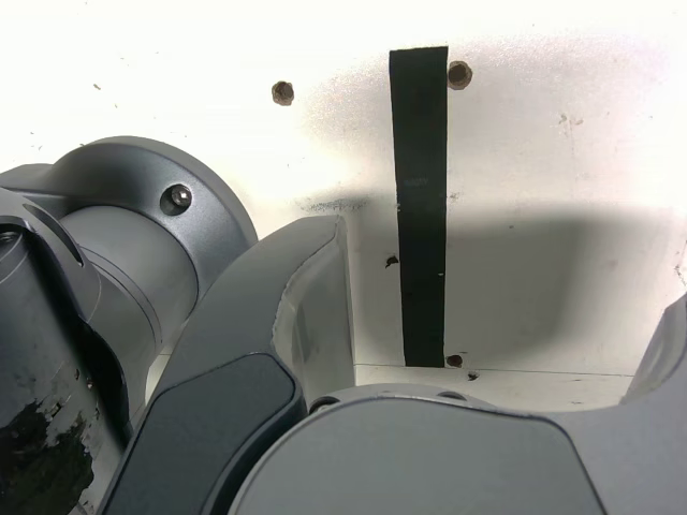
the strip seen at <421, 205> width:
20mm.
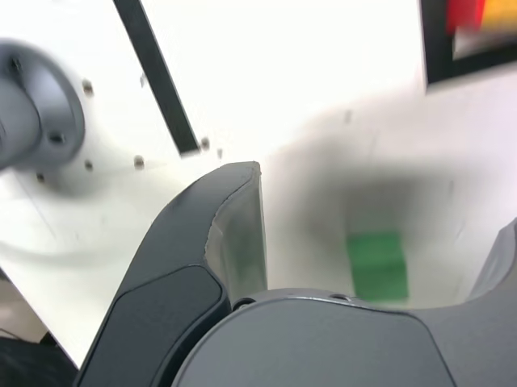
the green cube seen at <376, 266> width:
41mm.
